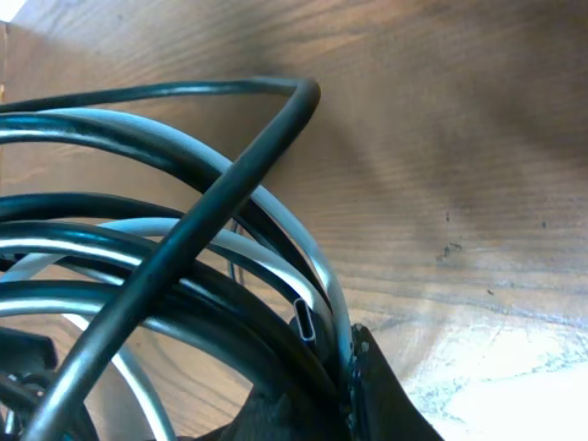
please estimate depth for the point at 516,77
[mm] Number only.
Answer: 193
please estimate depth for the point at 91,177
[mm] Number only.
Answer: 541
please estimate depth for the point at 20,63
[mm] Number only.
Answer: 793
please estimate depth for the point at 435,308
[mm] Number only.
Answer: 217
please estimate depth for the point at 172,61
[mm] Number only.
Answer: 414
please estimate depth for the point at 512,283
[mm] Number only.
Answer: 191
